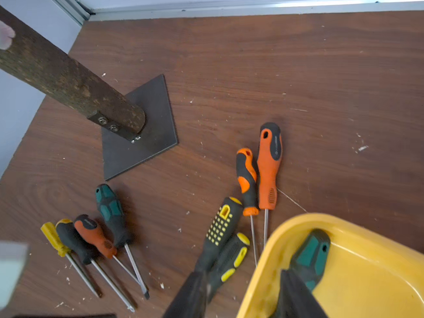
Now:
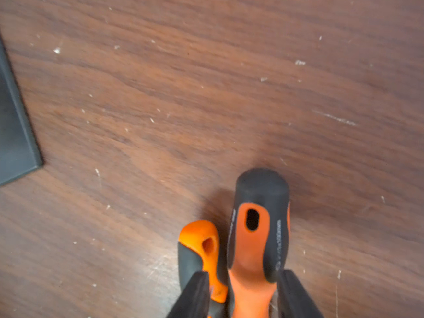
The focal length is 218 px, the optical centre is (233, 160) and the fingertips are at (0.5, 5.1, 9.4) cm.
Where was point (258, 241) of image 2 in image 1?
[268, 142]
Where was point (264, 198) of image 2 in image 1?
[270, 128]
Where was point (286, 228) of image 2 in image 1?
[277, 140]
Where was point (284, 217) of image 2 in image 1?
[277, 135]
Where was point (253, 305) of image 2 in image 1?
[267, 171]
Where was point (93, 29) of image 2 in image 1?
[206, 93]
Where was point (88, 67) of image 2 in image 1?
[202, 105]
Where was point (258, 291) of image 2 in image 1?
[269, 164]
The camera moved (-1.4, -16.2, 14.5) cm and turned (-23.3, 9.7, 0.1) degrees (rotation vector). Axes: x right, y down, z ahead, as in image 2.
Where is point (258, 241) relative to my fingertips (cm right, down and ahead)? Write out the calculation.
Match in image 1: (268, 142)
Lens distortion: small
Corrected for the turn = (268, 142) rotated by (23.3, -9.7, -0.1) degrees = (232, 45)
Disparity in y = 45 - 241 = -196 px
Pixels from centre = 45 - 160 = -115 px
Depth = (focal length * move down - pixels from centre * move ahead) / disparity = (218 * (-16.2) - (-115) * 14.5) / (-196) = (-3531.6 - (-1667.5)) / (-196) = -1864.1 / (-196) = 9.5 cm
Right of the camera ≈ 1.1 cm
Down from the camera ≈ 3.3 cm
From the fingertips = (right, down, depth) - fingertips = (1.1, 3.3, 9.5) - (0.5, 5.1, 9.4) = (0.6, -1.8, 0.1) cm
Is that point where the fingertips would close? maybe
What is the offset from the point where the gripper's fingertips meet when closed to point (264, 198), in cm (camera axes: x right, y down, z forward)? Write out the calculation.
Match in image 1: (270, 128)
Lens distortion: small
Corrected for the turn = (270, 128) rotated by (23.3, -9.7, -0.1) degrees = (235, 27)
Disparity in y = 27 - 198 = -171 px
Pixels from centre = 27 - 160 = -133 px
Depth = (focal length * move down - pixels from centre * move ahead) / disparity = (218 * (-16.2) - (-133) * 14.5) / (-171) = (-3531.6 - (-1928.5)) / (-171) = -1603.1 / (-171) = 9.4 cm
Right of the camera = (x - centre x) * depth / focal length = (264 - 233) * 9.4 / 218 = 1.3 cm
Down from the camera = (y - centre y) * depth / focal length = (198 - 160) * 9.4 / 218 = 1.6 cm
From the fingertips = (right, down, depth) - fingertips = (1.3, 1.6, 9.4) - (0.5, 5.1, 9.4) = (0.8, -3.5, 0.0) cm
Is that point where the fingertips would close? no
